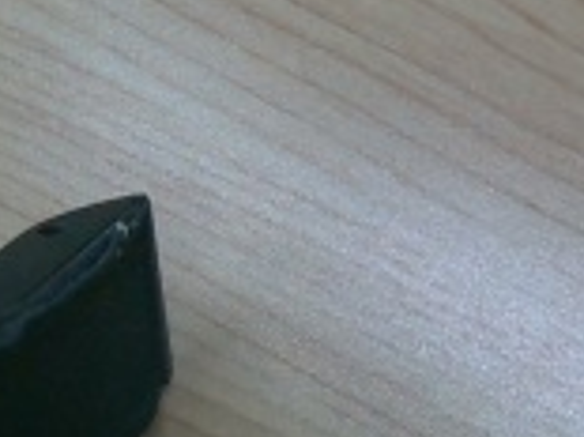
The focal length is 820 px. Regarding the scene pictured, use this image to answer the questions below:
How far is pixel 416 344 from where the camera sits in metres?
0.099

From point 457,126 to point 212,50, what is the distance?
3.8cm

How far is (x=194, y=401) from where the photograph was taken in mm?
103

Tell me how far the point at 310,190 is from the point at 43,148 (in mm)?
38

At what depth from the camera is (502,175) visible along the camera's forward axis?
0.106 metres

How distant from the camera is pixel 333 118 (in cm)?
11.5

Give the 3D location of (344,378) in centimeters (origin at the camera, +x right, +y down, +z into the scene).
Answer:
(0.7, 1.9, 10.0)

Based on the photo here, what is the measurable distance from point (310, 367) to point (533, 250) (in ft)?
0.101

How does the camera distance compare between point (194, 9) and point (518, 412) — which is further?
point (194, 9)

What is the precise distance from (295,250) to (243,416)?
21 mm

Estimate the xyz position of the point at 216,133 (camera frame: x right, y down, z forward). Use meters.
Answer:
(-0.010, -0.012, 0.118)

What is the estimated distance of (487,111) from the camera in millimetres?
110

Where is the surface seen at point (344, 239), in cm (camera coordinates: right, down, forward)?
(0.7, 0.3, 10.7)

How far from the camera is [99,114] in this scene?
123mm

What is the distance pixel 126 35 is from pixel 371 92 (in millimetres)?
38

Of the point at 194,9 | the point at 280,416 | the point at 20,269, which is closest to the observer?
the point at 20,269

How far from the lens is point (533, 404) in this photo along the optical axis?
0.093 m

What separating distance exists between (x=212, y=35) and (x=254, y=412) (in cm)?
5.6

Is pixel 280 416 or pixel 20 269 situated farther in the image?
pixel 280 416

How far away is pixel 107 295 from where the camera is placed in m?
0.079

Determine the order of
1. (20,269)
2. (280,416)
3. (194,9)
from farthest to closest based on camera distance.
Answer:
(194,9), (280,416), (20,269)

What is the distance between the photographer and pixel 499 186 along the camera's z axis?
0.105 meters
